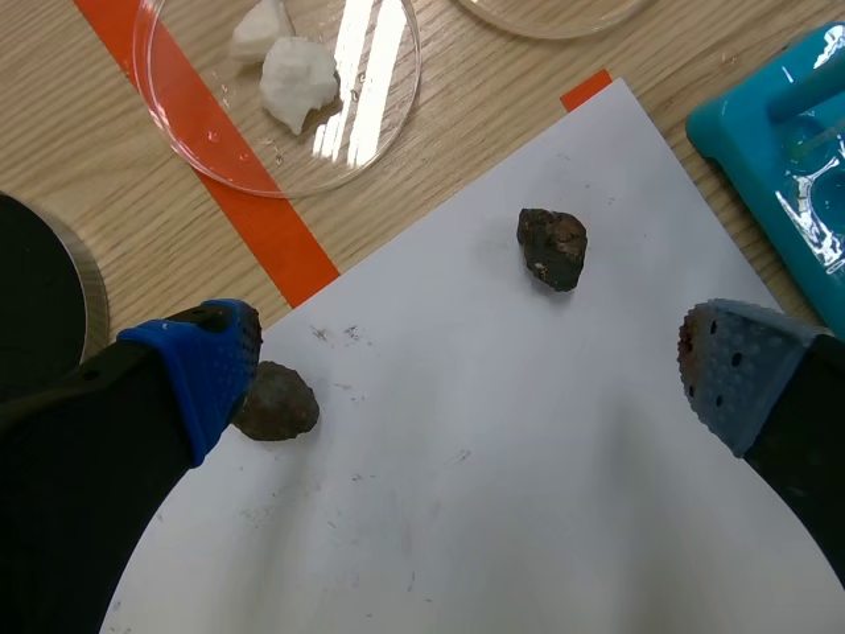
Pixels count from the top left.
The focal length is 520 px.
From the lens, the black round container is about 167 millimetres away.
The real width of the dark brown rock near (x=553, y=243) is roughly 20 millimetres.
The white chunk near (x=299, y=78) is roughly 27 millimetres across.
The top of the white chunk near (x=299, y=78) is 16 millimetres above the tabletop.
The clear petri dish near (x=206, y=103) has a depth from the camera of 174 millimetres.
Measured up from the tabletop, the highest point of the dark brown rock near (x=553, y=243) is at 22 millimetres.
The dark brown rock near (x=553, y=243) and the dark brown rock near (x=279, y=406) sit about 97 millimetres from each other.
